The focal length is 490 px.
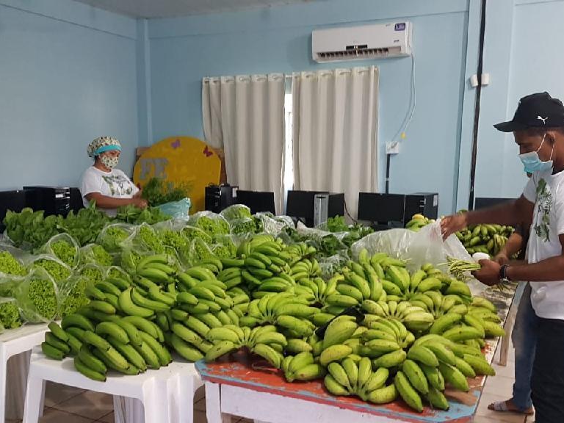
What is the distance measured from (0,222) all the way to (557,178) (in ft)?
16.5

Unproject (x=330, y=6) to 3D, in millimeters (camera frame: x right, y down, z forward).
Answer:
(568, -2405, 5773)

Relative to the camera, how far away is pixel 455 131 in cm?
527

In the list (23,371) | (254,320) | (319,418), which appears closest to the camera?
(319,418)

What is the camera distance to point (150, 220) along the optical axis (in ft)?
9.74

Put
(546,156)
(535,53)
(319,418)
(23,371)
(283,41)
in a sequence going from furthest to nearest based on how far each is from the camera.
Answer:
(283,41), (535,53), (23,371), (546,156), (319,418)

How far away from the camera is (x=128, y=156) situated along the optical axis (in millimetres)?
7046

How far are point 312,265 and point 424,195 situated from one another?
9.83 feet

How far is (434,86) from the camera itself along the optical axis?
5330 millimetres

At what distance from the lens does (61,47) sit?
6048 mm

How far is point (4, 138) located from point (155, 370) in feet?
16.0

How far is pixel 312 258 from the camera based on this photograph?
2482 millimetres

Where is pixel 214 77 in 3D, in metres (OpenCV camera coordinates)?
(-0.88, -1.77, 6.56)

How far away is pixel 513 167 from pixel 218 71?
12.7 feet

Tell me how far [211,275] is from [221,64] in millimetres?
5133

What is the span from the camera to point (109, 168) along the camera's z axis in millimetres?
4284

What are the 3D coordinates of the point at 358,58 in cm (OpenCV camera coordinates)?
(88, -177, 564)

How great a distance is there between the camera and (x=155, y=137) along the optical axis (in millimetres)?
7183

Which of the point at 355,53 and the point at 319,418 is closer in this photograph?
the point at 319,418

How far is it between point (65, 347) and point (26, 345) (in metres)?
0.40

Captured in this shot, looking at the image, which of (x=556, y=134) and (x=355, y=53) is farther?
(x=355, y=53)

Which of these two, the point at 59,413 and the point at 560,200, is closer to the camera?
the point at 560,200

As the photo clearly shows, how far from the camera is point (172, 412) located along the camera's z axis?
1632 millimetres
